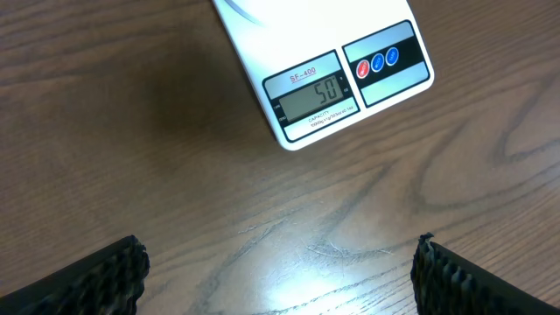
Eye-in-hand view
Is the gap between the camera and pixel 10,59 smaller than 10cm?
no

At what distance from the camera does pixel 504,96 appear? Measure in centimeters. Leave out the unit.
27.3

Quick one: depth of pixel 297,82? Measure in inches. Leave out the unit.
9.0

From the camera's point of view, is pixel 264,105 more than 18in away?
no

